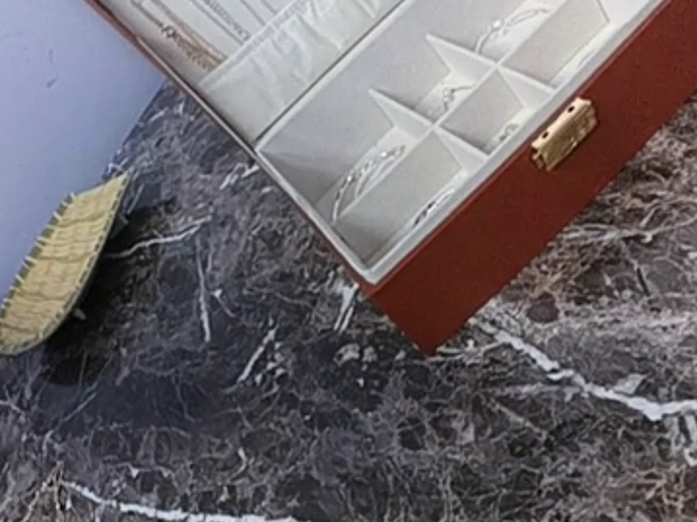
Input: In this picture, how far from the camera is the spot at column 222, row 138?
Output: 61.5 centimeters
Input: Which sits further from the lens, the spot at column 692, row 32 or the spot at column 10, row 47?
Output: the spot at column 10, row 47
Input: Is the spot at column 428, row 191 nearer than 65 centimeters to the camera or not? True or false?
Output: true
